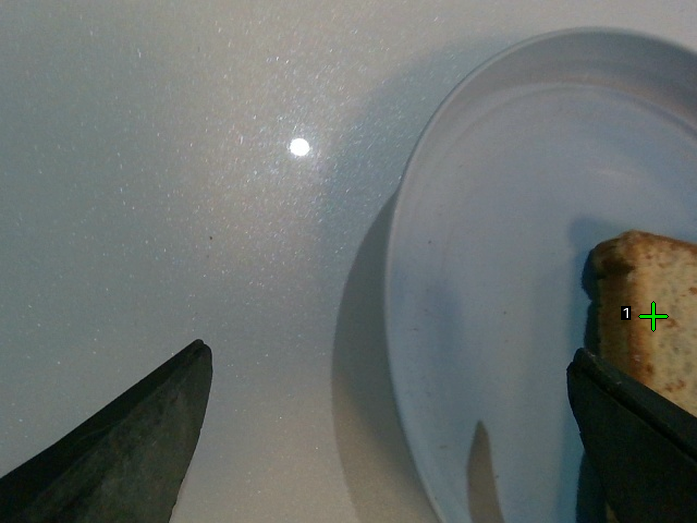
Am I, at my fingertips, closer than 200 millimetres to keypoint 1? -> yes
